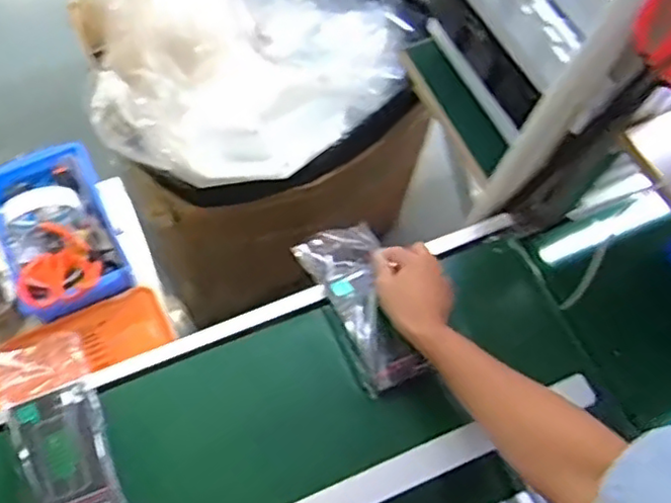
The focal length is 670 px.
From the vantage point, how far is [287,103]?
1.142 metres

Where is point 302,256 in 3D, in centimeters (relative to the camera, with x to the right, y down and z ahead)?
(-4.0, 0.6, 76.8)

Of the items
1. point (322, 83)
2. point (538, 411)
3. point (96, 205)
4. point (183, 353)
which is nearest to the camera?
point (538, 411)

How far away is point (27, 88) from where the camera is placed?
1.893 m

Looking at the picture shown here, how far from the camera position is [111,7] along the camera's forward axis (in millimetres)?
1051

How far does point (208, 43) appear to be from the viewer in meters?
1.102

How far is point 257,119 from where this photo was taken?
1114 millimetres

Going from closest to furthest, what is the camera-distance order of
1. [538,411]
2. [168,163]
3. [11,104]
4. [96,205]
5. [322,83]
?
1. [538,411]
2. [96,205]
3. [168,163]
4. [322,83]
5. [11,104]

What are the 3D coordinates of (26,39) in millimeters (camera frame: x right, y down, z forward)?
(-884, -606, 1853)

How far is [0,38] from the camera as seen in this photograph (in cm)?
185.3

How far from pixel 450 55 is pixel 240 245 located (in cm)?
45.7

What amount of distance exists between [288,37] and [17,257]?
24.16 inches

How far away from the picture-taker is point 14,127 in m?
1.922

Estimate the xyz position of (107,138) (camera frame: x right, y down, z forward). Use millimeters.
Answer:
(-361, -179, 1031)

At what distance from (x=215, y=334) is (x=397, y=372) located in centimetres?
20.4

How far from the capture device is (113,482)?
0.629 meters

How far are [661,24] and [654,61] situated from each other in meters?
0.029

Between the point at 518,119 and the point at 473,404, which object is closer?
the point at 473,404

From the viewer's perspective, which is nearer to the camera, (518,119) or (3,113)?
(518,119)

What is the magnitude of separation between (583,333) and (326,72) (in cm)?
61.8

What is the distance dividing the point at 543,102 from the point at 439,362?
0.346 m

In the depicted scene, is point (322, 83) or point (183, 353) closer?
point (183, 353)

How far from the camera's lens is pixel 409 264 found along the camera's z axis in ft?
2.280
